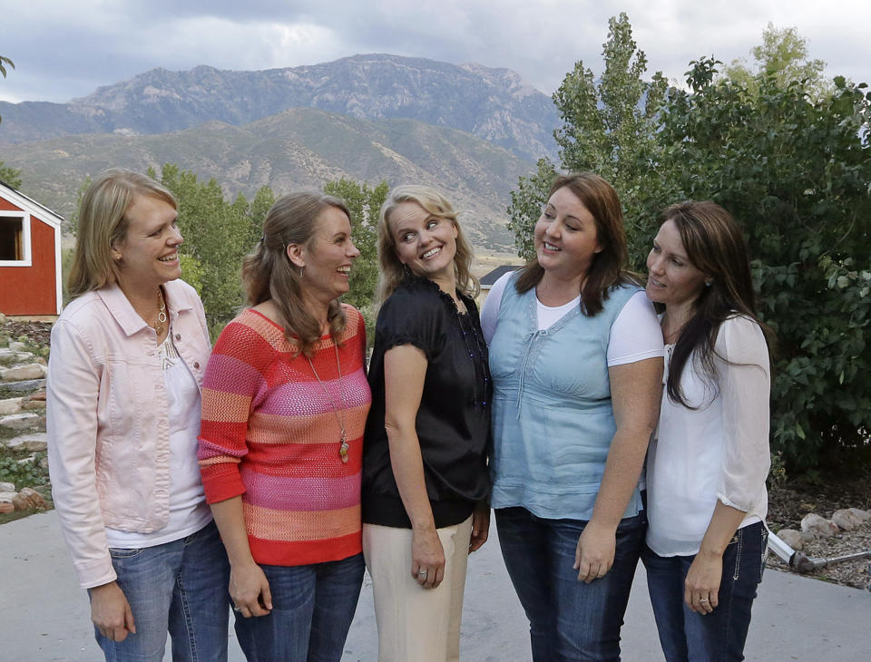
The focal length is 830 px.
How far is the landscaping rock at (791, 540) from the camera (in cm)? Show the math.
Edges: (778, 531), (802, 549)
Physical size ≈ 19.1 cm
Size in the image = √((802 - 778)² + (549 - 531)²) = 30 px
Distance from the camera = focal length · physical size / size in the image = 830 · 19.1 / 30 = 528.4 cm
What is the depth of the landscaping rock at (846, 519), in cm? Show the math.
Edges: (831, 521), (865, 516)
Physical size ≈ 23.3 cm
Size in the image = √((865 - 831)² + (521 - 516)²) = 34 px
Distance from the camera = focal length · physical size / size in the image = 830 · 23.3 / 34 = 568.8 cm
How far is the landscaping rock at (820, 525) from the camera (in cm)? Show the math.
Edges: (801, 520), (839, 532)
Physical size ≈ 26.0 cm
Size in the image = √((839 - 801)² + (532 - 520)²) = 40 px
Distance from the camera = focal length · physical size / size in the image = 830 · 26.0 / 40 = 539.5 cm
